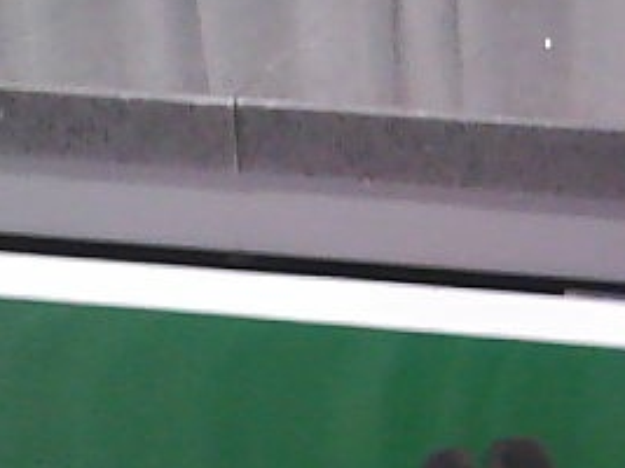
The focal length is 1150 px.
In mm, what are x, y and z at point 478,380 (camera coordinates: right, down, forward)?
(56, 50, 387)

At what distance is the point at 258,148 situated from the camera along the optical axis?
1.962 feet

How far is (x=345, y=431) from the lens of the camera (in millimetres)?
363

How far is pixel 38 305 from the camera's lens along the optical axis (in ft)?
1.47

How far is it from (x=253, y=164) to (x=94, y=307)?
17.7cm

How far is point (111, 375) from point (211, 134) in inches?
8.84

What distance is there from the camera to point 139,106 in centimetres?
60.6

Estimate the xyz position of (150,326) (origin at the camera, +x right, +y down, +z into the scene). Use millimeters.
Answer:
(-57, 33, 430)

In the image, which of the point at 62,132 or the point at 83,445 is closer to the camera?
the point at 83,445

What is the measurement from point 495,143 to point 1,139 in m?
0.26

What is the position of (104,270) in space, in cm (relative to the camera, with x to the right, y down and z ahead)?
(-10.9, 1.9, 63.8)

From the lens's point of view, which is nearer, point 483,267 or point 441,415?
point 441,415

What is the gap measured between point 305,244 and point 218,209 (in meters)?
0.05

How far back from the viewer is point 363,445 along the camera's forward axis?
35.5cm

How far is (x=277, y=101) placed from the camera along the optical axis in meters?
0.59

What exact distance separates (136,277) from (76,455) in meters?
0.28

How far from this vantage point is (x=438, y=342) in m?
0.41

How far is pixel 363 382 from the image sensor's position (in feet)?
1.27

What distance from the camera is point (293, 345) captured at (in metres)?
0.41

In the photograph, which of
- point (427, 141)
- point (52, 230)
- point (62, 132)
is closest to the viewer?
point (427, 141)

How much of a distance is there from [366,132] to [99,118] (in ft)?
0.46

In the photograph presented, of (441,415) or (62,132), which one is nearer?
(441,415)

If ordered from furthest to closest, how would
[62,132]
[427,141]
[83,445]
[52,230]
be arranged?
[52,230] → [62,132] → [427,141] → [83,445]
